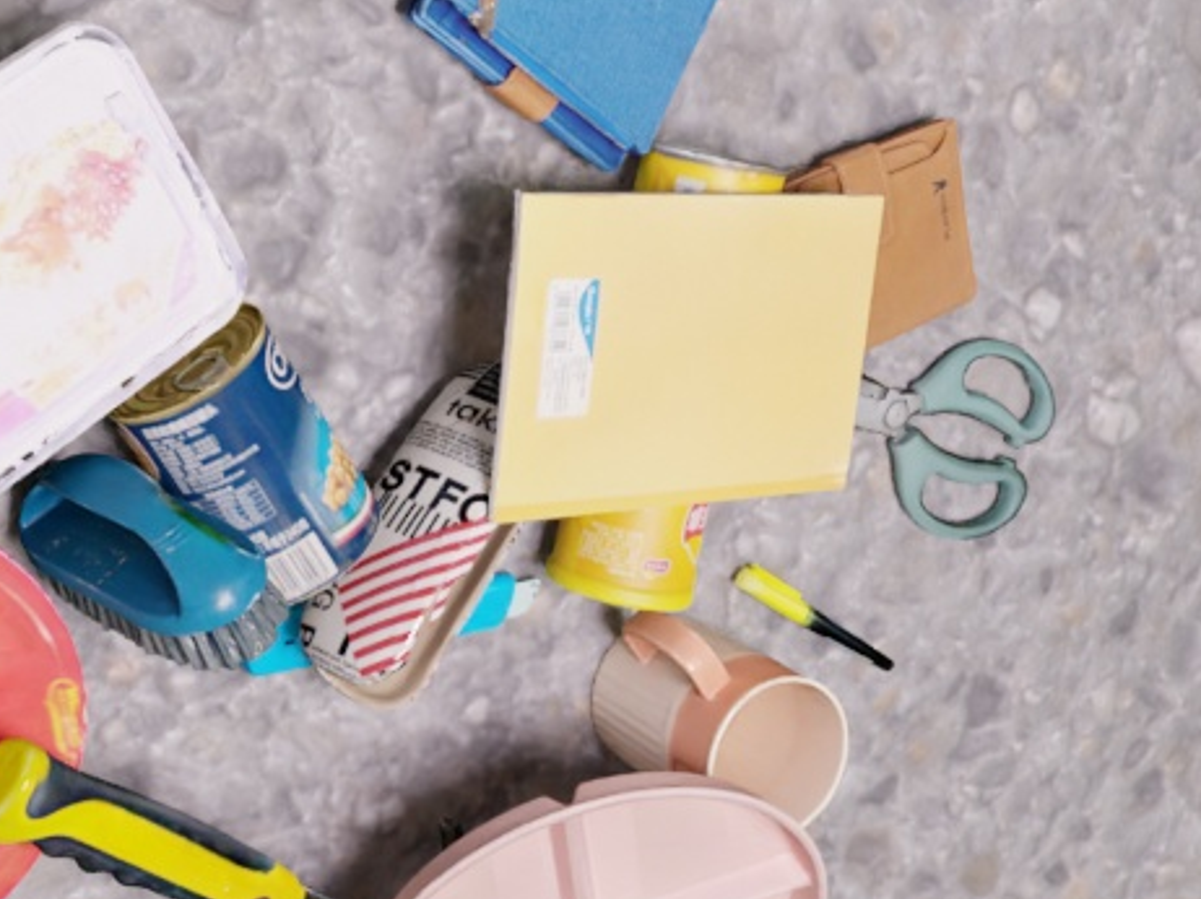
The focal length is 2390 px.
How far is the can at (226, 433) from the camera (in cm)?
99.6
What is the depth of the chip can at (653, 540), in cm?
111.5
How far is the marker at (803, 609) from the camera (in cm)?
124.2
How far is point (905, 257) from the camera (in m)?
1.179
